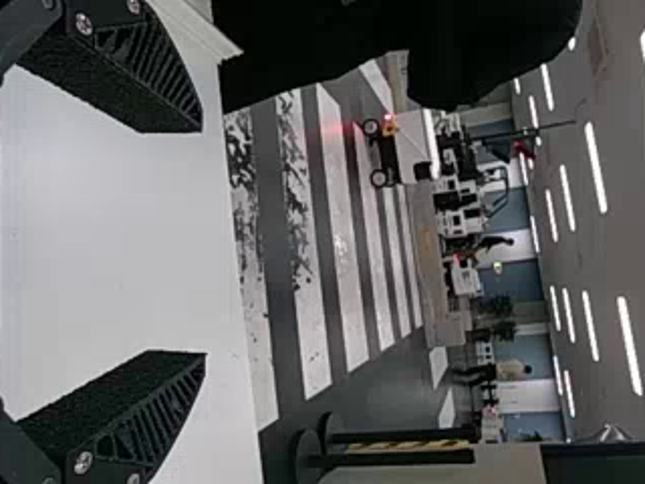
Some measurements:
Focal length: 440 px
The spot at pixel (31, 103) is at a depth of 0.40 m.
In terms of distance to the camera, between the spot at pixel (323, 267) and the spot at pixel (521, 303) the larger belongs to the spot at pixel (521, 303).
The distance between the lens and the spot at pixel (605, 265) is 5.97 m.
